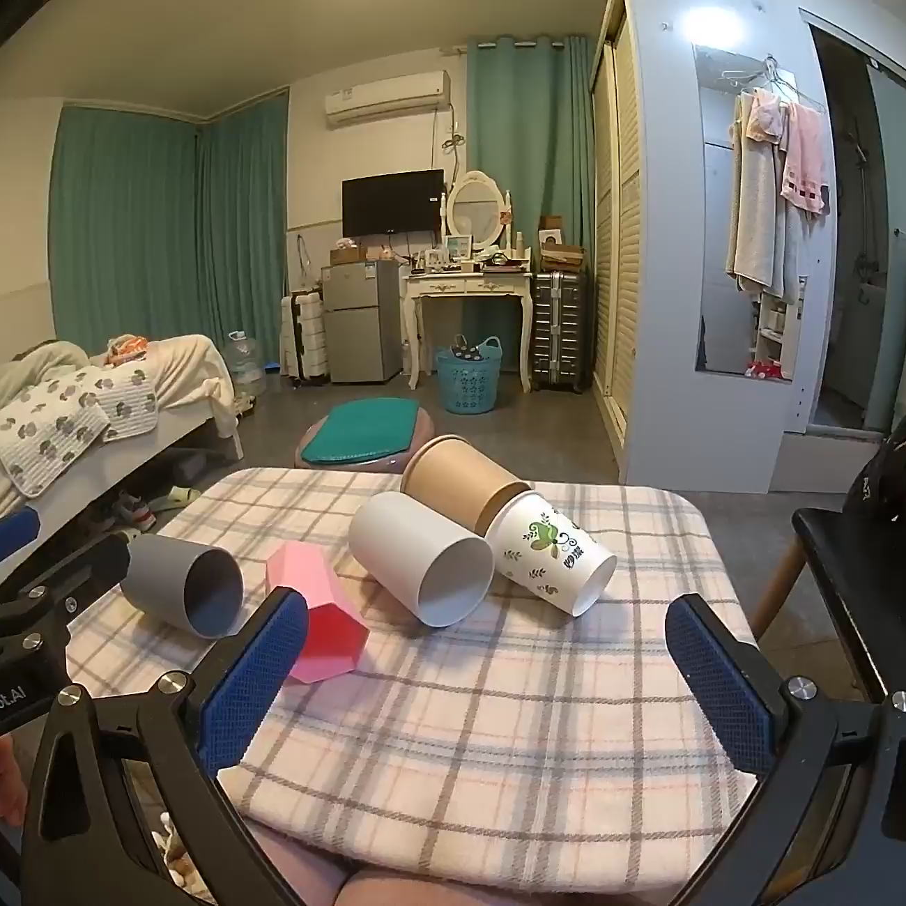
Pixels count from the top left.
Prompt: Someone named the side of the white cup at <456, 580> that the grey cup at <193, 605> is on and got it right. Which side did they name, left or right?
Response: left

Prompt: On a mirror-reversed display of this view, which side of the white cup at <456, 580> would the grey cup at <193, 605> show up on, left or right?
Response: right

